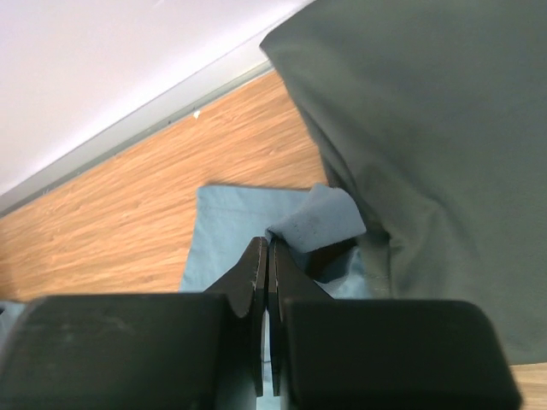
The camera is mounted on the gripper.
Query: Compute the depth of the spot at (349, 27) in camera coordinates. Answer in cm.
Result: 16.5 centimeters
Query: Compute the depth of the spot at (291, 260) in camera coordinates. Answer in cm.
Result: 11.4 centimeters
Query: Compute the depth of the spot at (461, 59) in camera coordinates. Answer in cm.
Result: 14.9 centimeters
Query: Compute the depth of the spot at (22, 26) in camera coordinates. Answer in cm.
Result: 19.9 centimeters
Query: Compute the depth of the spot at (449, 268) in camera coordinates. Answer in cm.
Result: 16.1 centimeters
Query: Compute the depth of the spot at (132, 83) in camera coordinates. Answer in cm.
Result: 28.3 centimeters
